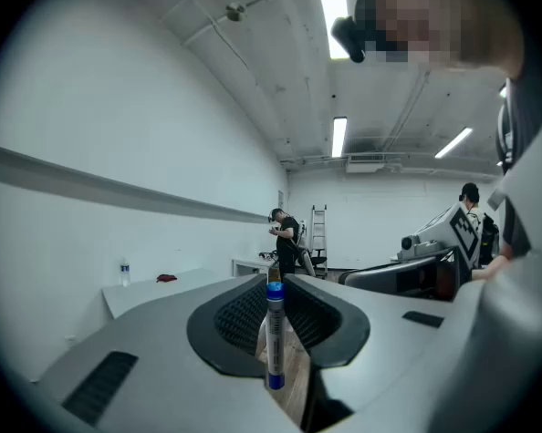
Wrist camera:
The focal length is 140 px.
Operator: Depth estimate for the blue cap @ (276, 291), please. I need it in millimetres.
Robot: 103 millimetres
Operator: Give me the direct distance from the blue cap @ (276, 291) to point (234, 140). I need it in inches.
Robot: 73.3 inches
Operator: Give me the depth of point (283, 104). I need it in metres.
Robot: 1.728 metres
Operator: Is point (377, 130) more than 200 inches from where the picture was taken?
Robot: no
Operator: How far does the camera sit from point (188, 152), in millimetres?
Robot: 988 millimetres
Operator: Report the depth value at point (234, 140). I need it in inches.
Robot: 62.4 inches
